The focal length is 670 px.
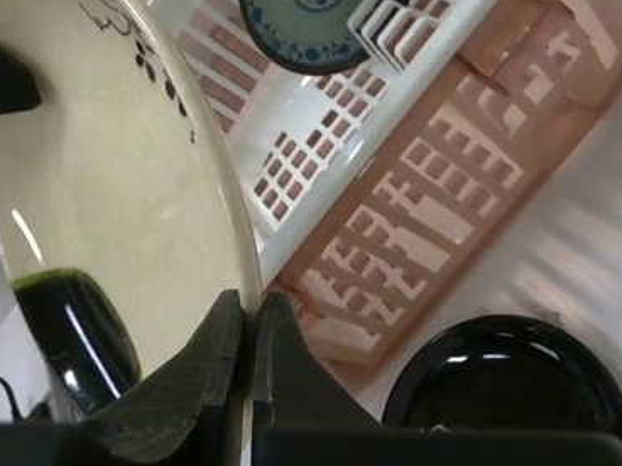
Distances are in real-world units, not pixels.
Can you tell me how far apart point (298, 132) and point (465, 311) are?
9.61 inches

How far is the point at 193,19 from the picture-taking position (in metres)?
0.56

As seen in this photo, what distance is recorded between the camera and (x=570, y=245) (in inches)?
15.67

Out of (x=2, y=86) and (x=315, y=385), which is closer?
(x=315, y=385)

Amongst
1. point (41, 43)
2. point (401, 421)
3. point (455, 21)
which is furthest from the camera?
point (401, 421)

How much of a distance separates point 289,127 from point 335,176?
31.0cm

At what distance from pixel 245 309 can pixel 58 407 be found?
25.79 inches

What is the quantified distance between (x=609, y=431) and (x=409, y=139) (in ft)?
0.57

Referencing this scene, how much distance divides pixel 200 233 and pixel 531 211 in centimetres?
30.6

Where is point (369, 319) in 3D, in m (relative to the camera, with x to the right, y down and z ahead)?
(0.034, 0.052, 0.401)

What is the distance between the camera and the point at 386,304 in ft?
1.32

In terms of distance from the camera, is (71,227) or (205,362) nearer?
(205,362)

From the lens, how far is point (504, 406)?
0.38 m

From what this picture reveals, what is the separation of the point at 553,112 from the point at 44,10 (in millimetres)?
292

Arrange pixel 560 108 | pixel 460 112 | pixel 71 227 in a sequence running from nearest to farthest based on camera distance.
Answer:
pixel 71 227, pixel 460 112, pixel 560 108

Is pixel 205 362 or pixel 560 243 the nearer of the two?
pixel 205 362

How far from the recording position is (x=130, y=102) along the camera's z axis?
17.4cm

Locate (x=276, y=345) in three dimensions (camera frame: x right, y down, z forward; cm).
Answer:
(-0.6, 1.8, 10.6)

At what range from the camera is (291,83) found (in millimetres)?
617

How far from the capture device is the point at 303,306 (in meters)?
0.33

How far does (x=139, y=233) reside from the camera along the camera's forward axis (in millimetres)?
189

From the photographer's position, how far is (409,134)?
0.31 meters

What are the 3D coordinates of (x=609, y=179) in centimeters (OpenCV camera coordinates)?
(17.5, -3.1, 39.6)
